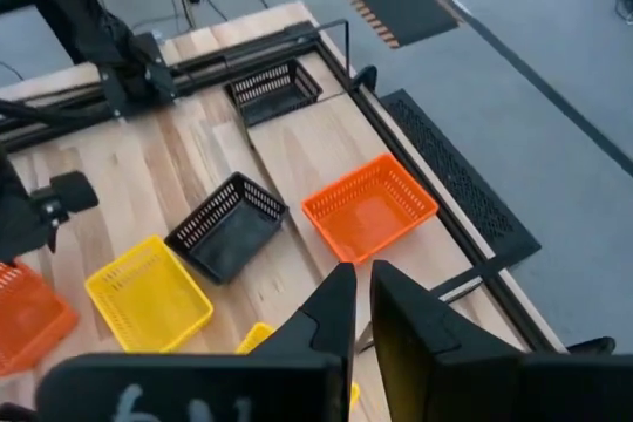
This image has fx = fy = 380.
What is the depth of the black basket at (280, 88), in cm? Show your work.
True span ≈ 15.4 cm
Opposite edges: (237, 105), (311, 77)
Span in pixels = sqrt((311 - 237)^2 + (105 - 77)^2) = 79 px
Distance from the camera = focal length * true span / span in pixels = 380 * 15.4 / 79 = 74.1 cm
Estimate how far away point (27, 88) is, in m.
0.757
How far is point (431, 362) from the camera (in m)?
0.065
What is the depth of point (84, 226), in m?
0.613
